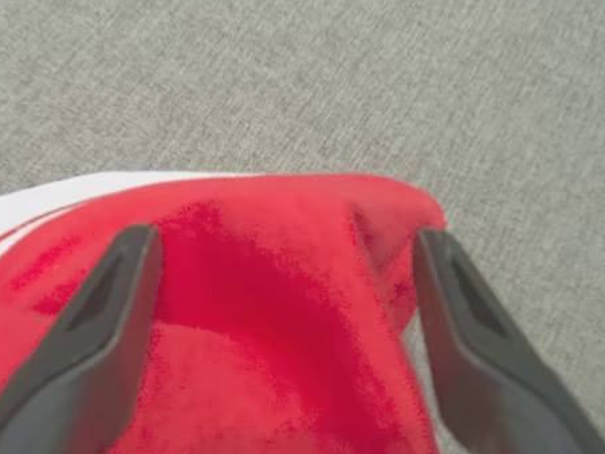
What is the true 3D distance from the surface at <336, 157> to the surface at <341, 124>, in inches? about 0.4 in
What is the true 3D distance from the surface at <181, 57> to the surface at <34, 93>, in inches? about 1.6 in
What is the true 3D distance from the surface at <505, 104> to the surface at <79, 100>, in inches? about 4.7 in
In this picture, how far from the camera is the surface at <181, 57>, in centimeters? about 17.8 cm
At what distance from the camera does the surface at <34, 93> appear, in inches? about 6.6 in
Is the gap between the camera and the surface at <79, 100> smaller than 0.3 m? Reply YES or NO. YES
